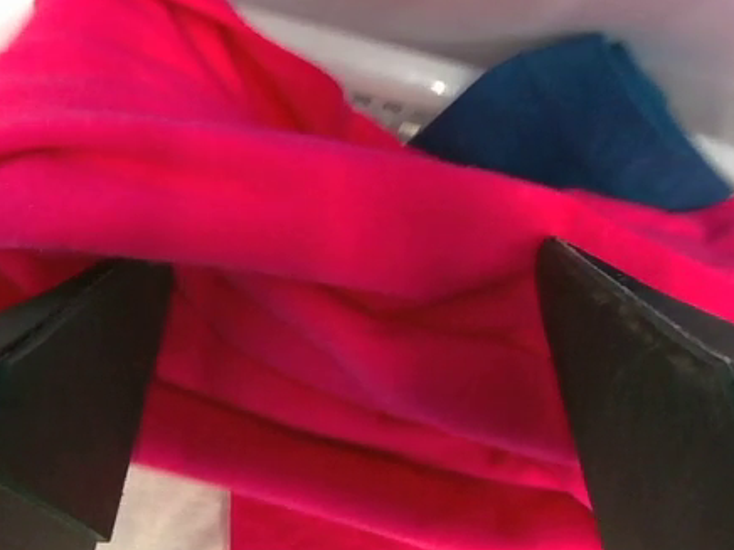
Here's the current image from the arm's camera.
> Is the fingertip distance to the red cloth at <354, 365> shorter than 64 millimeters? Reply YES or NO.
YES
